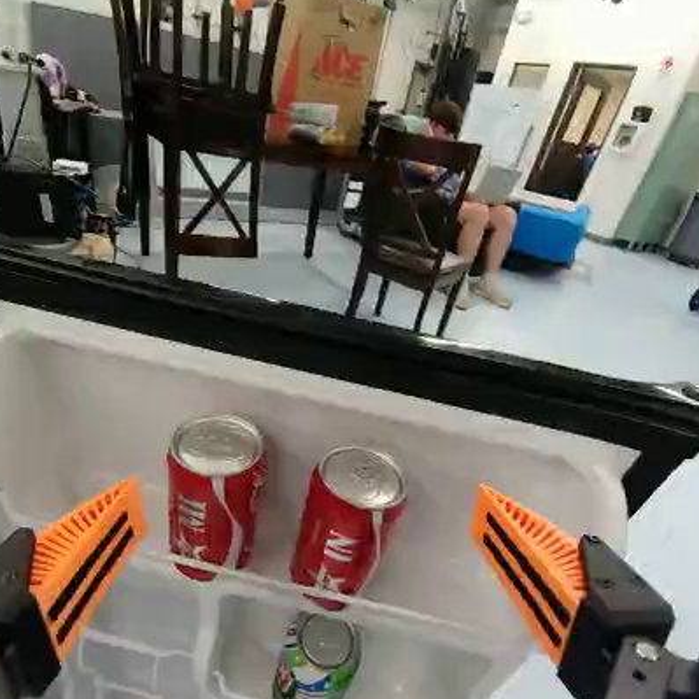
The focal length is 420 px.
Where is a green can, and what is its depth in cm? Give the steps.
Position in the image: (317, 668)
Edges: (279, 663), (352, 683)
Apparent size = sqrt((352 - 279)^2 + (683 - 663)^2) = 76 px
True size ≈ 6.0 cm
Distance from the camera = focal length * true size / apparent size = 420 * 6.0 / 76 = 33.2 cm
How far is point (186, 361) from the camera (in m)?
0.25
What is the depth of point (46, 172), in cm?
126.2
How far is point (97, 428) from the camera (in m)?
0.29
